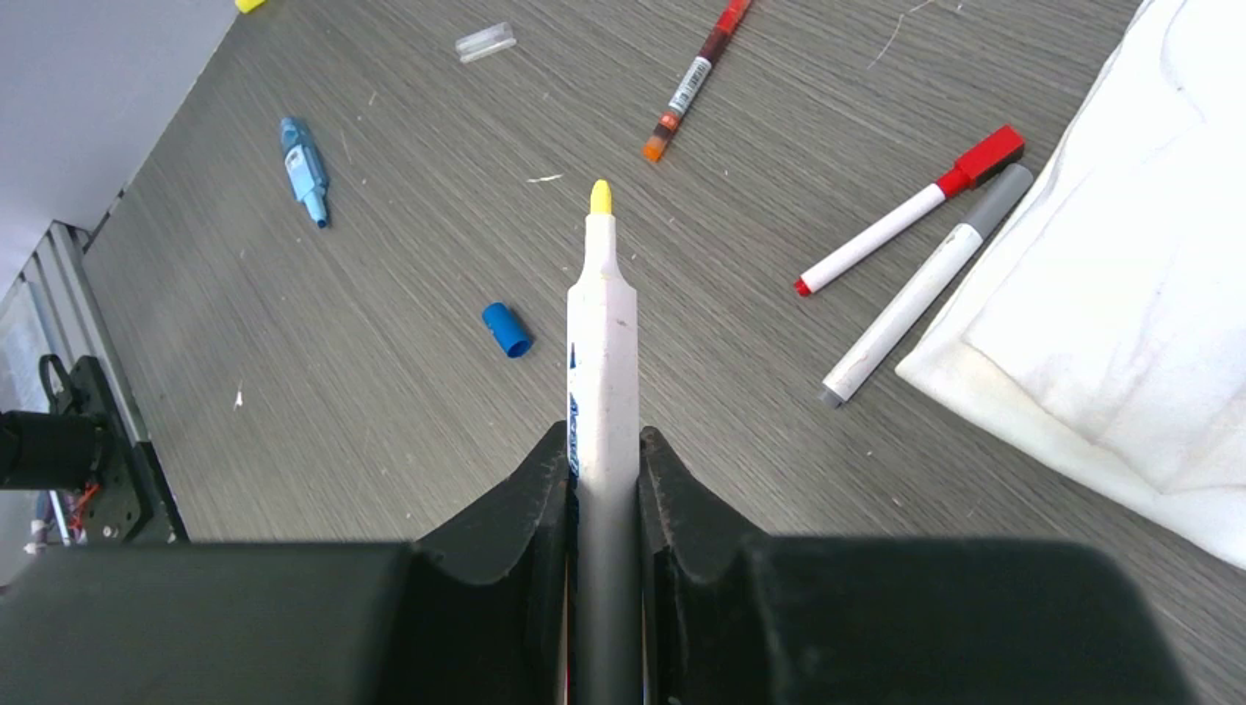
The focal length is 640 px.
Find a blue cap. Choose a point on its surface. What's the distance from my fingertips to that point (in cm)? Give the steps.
Where the fingertips would meet: pixel (602, 437), depth ≈ 14.9 cm
Blue cap: pixel (500, 319), depth ≈ 35.3 cm
Ahead = object depth - fingertip depth = 35.3 - 14.9 = 20.4 cm
Right of the fingertips ≈ -6.1 cm
Down from the fingertips ≈ -4.1 cm
Straight-line distance = √(ahead² + right² + down²) = √(20.4² + (-6.1)² + (-4.1)²) = 21.7 cm
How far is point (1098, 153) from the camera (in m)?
0.229
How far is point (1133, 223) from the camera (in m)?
0.214
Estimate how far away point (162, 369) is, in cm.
53.2
